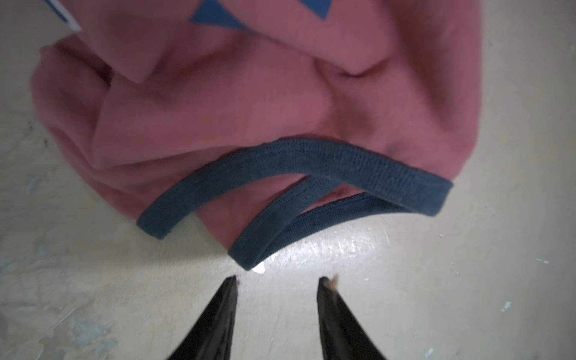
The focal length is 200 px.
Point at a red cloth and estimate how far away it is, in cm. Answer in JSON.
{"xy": [249, 109], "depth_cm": 7.6}
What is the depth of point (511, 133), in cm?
16.1
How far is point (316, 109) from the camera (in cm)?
8.1
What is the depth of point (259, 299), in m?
0.141
